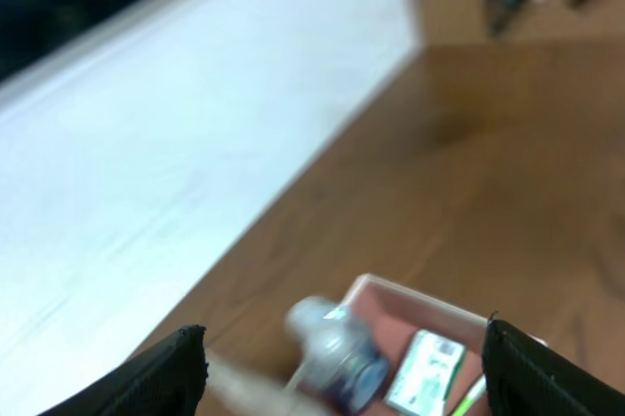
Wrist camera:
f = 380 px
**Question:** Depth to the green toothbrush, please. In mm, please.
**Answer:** 84

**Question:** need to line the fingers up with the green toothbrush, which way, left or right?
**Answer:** right

